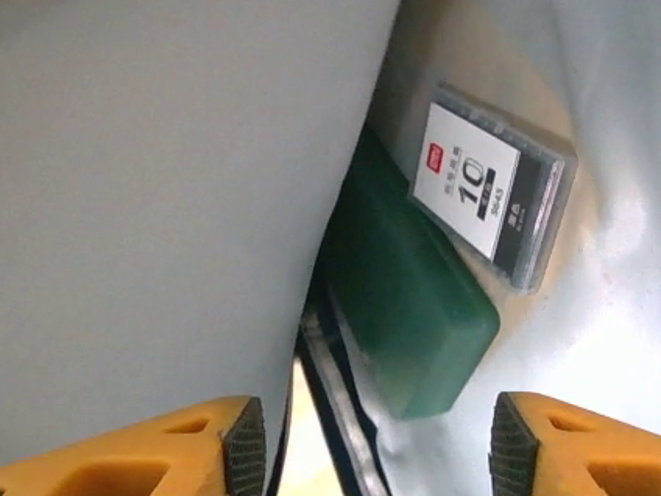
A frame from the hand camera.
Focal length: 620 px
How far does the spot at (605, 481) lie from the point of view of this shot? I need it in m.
It's about 0.071 m away.
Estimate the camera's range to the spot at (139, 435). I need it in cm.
Its depth is about 8.0 cm.
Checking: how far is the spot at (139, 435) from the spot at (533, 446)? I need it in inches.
That's roughly 1.9 in.
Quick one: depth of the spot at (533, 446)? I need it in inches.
The camera is 2.9 in from the spot at (533, 446).
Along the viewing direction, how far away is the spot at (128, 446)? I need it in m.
Looks like 0.077 m.
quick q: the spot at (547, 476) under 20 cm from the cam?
yes
